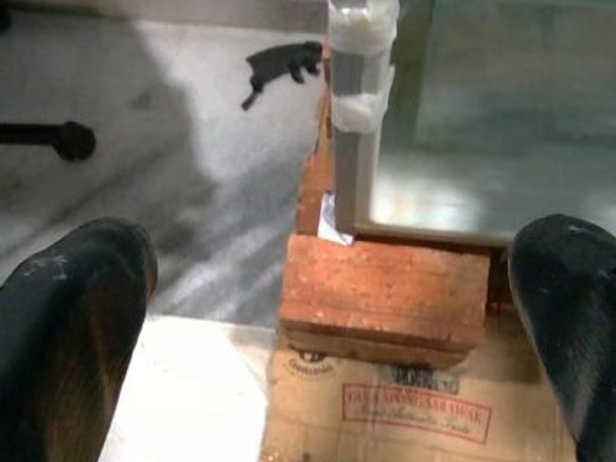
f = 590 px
Is the wheel @ (75, 142) nearer than 80 inches to the camera or not? (Y/N) Answer: Y
Depth-wise, the point at (85, 123) or the point at (351, 121): which comes first? Answer: Closer: the point at (351, 121)
Estimate how far the wheel @ (75, 142) lies from the point at (308, 358) in the physical scene. Answer: Close to 18.0 inches.
Estimate, in the real 3D scene, the distance from the point at (434, 420) to the point at (85, 123). Answer: Close to 25.9 inches.
Looking at this photo, what's the depth of the point at (434, 420)? Answer: Approximately 28.0 inches.
Next, the distance between the point at (377, 201) and the point at (212, 93). Answer: Looks like 17.3 inches.
What's the z-distance of the point at (530, 272) from the camera? Answer: 3.7 inches or so.
From where this photo was taken, how far away is the point at (308, 358)? Answer: 29.3 inches from the camera.
